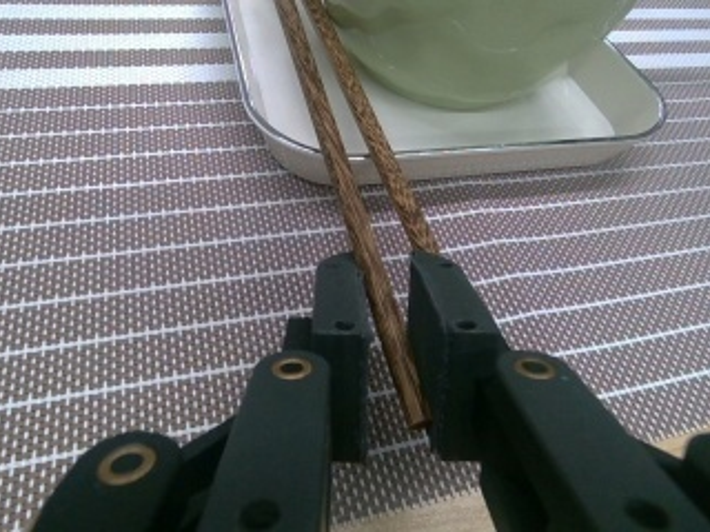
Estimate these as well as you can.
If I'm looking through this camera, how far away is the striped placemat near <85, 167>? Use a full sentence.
The striped placemat near <85, 167> is at a depth of 14.2 cm.

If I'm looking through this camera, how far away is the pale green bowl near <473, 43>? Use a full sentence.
The pale green bowl near <473, 43> is at a depth of 14.4 cm.

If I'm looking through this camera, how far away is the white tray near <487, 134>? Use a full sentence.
The white tray near <487, 134> is at a depth of 17.7 cm.

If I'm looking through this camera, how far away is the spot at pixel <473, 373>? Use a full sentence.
The spot at pixel <473, 373> is at a depth of 7.6 cm.

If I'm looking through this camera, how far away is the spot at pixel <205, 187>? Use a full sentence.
The spot at pixel <205, 187> is at a depth of 14.4 cm.

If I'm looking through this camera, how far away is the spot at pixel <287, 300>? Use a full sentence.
The spot at pixel <287, 300> is at a depth of 12.6 cm.

